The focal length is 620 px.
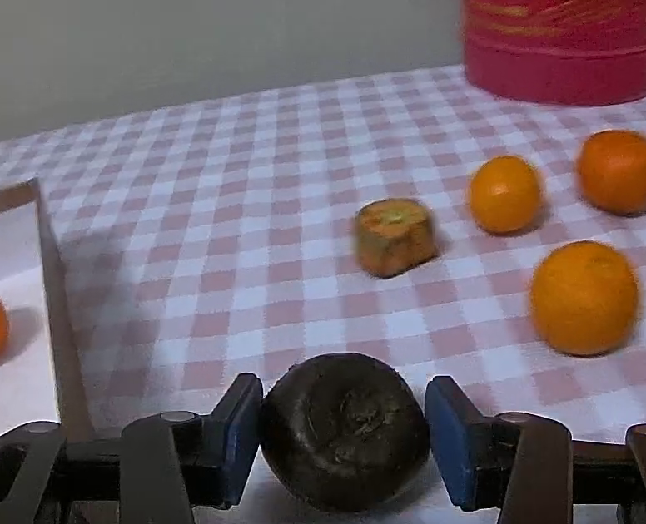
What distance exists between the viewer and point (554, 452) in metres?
0.09

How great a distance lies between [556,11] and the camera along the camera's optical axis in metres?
0.35

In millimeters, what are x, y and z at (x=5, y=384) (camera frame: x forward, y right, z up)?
(220, -125, -49)

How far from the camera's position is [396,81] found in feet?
1.50

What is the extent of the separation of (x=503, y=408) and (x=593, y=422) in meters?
0.03

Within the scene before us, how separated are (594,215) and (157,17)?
38.9 centimetres

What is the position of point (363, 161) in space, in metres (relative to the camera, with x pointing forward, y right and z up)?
(0.345, 0.022, 0.056)

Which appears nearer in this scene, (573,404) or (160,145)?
(573,404)

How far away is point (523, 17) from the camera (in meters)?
0.36

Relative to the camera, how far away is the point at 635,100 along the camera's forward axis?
37.5 centimetres

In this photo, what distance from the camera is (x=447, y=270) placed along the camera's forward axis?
24.9 cm

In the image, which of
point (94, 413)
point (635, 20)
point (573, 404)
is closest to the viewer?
point (573, 404)

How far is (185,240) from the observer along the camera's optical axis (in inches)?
11.76

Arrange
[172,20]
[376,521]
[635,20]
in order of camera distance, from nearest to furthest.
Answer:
[376,521] < [635,20] < [172,20]

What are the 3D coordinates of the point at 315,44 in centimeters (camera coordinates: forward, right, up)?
(50.1, -0.8, 18.3)

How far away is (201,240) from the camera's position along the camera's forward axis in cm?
29.7

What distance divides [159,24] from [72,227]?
23.9 cm

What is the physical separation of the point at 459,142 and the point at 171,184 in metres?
0.17

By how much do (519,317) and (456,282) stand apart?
3.2cm

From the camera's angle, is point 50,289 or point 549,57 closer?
point 50,289

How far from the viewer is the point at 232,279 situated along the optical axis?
26.5 centimetres

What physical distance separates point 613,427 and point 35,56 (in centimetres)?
52.9
